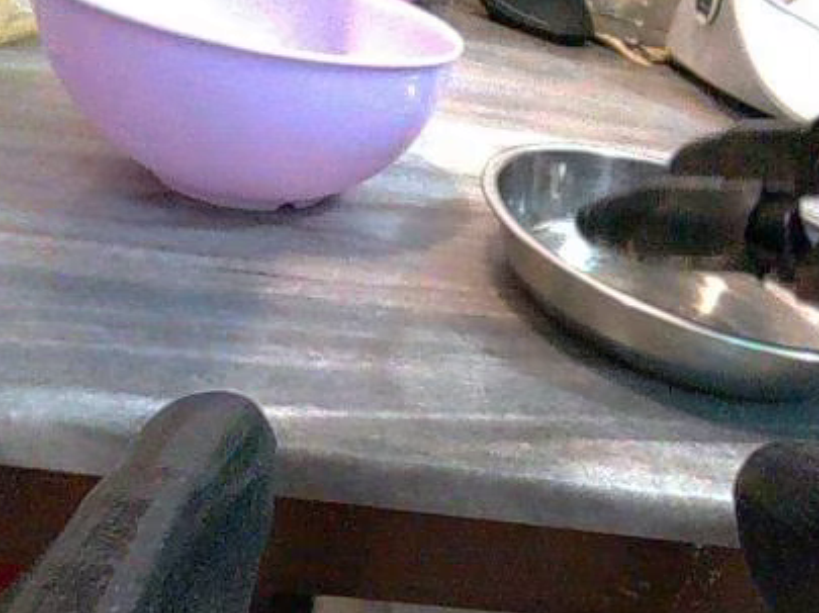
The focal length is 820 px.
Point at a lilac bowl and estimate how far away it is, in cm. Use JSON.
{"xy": [231, 71], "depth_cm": 23.1}
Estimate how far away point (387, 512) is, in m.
0.21
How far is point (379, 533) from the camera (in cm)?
21.6
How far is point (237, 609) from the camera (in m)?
0.09
